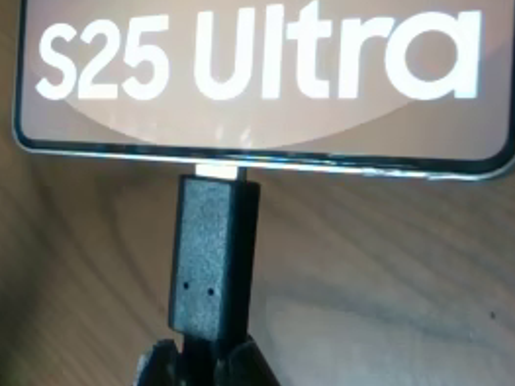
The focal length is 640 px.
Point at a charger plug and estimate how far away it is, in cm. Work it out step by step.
Location: (212, 251)
Opposite edges: (206, 345), (220, 179)
Size in pixels = sqrt((220 - 206)^2 + (345 - 179)^2) = 167 px
True size: about 2.3 cm
Distance = focal length * true size / size in pixels = 640 * 2.3 / 167 = 8.8 cm
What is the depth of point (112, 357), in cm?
33.2
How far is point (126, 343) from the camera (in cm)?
32.9
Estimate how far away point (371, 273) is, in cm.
26.4
